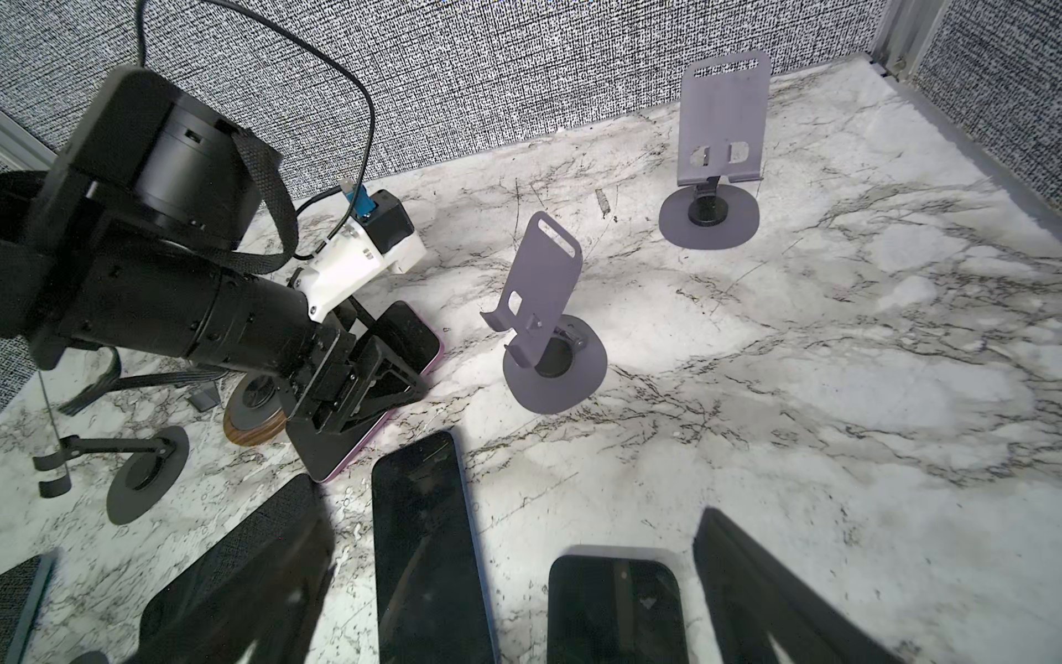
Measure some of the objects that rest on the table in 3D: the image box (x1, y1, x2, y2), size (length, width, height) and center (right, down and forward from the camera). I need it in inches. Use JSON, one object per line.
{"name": "purple phone stand", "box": [481, 211, 607, 414], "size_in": [3.1, 2.5, 4.2], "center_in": [0.3, -0.1, 10.6]}

